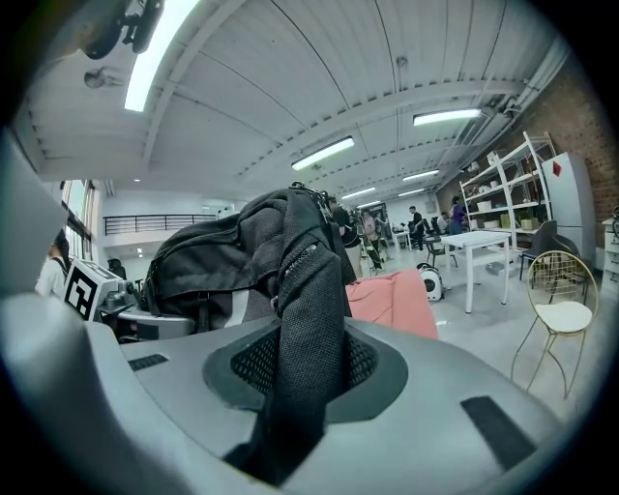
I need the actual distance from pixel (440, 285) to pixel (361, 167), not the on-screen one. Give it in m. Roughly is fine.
The distance is about 3.6 meters.
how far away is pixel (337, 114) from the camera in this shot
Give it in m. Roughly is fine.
Roughly 1.8 meters from the viewpoint.
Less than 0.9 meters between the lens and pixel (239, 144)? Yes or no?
no
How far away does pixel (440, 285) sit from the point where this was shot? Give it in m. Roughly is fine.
It's about 1.5 meters away.
